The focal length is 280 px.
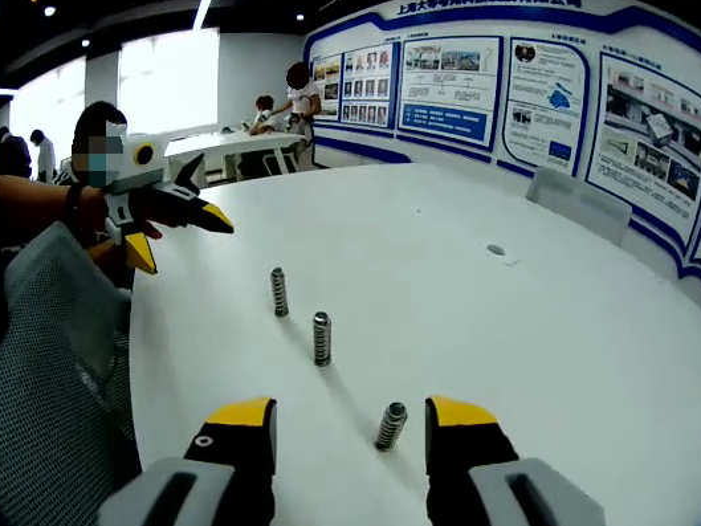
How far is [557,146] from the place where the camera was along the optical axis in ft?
4.885

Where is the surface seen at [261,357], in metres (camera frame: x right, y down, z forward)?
(-0.087, 0.092, 0.254)

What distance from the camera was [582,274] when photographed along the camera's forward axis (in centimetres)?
42.7

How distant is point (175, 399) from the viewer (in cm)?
19.6

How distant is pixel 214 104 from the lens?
3.511m

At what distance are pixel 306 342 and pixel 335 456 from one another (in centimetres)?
12.5

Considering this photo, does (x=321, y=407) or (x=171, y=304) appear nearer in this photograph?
(x=321, y=407)

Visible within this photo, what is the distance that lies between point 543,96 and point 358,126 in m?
2.367

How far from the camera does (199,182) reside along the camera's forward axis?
6.645 ft

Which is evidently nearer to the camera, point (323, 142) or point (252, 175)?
point (252, 175)

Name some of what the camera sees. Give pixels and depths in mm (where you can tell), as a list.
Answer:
- mesh chair (44, 379)
- leaning spring (392, 425): 158 mm

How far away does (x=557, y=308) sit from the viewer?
336 millimetres

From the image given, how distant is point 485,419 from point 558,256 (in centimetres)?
58.4

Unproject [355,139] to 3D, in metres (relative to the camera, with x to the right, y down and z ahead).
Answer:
(0.068, -1.625, 3.434)

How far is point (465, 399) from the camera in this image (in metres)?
0.219

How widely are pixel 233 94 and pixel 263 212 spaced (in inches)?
171.58

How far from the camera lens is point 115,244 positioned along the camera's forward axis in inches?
7.38

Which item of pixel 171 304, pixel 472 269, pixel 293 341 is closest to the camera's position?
pixel 293 341
